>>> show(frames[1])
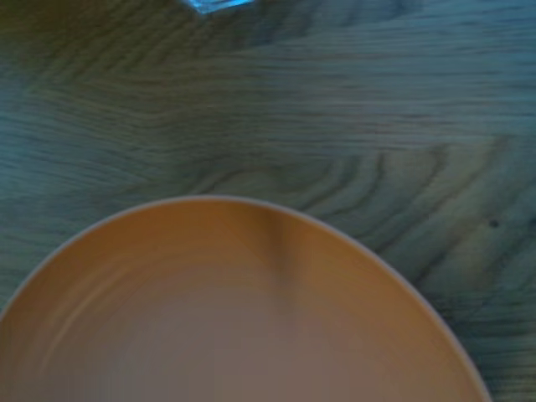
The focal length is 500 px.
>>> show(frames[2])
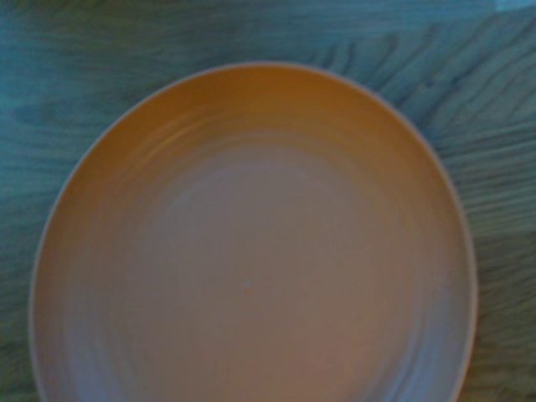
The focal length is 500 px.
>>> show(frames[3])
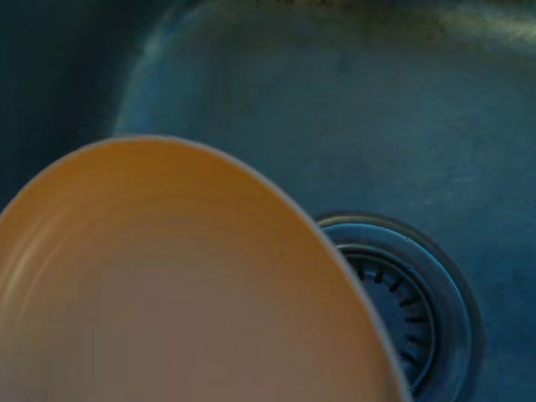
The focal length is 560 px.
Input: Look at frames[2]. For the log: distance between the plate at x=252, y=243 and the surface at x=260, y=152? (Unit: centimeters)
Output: Best guess: 5 cm.
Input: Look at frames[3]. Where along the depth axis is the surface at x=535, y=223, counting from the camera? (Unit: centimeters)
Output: I'd say 28 cm.
